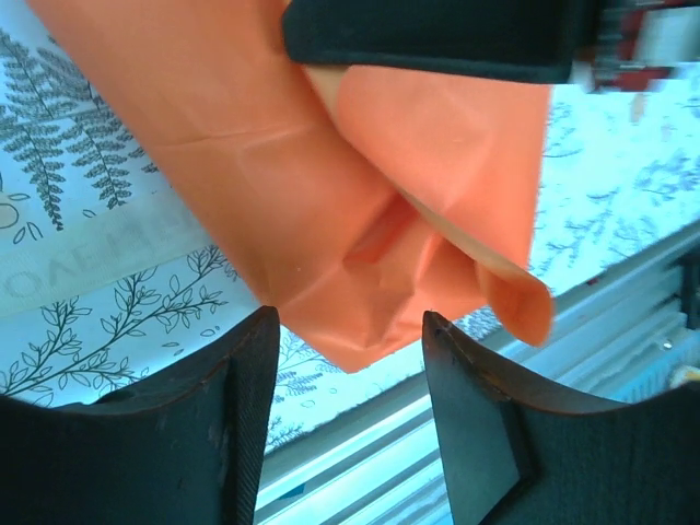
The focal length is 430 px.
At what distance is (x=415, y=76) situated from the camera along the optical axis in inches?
5.00

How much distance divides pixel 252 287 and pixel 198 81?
2.94 inches

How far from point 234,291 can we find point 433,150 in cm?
9.3

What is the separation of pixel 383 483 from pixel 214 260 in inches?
6.19

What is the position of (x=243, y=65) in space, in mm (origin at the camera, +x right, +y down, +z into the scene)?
(-30, -58, 124)

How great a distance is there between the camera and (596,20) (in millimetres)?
80

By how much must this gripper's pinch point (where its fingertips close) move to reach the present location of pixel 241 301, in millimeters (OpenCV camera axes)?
(-44, -3, 24)

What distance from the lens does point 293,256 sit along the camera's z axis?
0.517ft

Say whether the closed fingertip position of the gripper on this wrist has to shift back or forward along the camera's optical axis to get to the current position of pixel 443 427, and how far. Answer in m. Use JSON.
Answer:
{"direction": "back", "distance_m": 0.034}

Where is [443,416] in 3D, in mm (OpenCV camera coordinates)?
(26, 41, 115)

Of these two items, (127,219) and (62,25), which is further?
(127,219)

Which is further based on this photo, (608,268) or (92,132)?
(608,268)

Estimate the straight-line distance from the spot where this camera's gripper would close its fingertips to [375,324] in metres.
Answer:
0.029

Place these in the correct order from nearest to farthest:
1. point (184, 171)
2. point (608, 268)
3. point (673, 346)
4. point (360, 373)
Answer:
point (184, 171)
point (360, 373)
point (608, 268)
point (673, 346)

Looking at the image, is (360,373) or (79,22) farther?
(360,373)

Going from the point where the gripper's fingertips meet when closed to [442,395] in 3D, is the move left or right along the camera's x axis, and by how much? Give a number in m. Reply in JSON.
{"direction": "right", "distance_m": 0.025}

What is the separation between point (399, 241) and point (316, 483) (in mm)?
132

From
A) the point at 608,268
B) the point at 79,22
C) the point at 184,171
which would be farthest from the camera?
the point at 608,268

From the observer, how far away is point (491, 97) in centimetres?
14.1

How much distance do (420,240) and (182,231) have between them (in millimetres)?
89

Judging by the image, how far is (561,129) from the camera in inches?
9.45

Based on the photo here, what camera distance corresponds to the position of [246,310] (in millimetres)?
175

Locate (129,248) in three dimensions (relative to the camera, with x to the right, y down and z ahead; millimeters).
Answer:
(-76, -5, 150)

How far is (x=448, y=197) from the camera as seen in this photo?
0.489ft

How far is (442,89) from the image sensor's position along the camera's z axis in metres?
0.132

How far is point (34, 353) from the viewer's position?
14.3cm

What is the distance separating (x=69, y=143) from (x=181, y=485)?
0.385 feet
